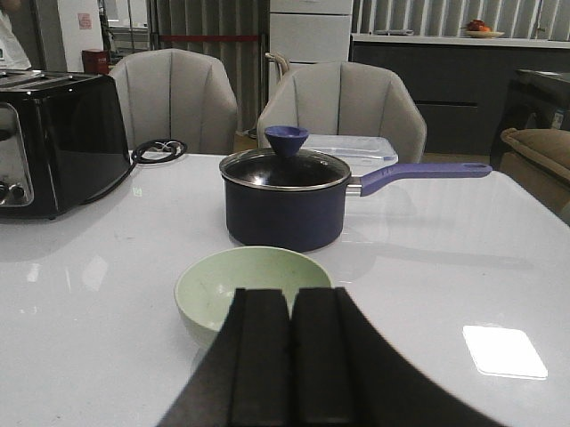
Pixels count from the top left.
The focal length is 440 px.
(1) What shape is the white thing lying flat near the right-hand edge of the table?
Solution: Roughly rectangular
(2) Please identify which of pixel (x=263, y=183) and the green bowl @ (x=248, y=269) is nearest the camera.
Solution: The green bowl @ (x=248, y=269)
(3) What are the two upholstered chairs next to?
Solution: They are next to the far side of the white table.
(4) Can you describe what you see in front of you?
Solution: A white table holds a dark pan with a purple-blue handle, a pale green bowl and a black and silver appliance, with two light-coloured chairs behind it and dark gripper fingers in the foreground.
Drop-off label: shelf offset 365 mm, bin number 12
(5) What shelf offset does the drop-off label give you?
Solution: 365 mm
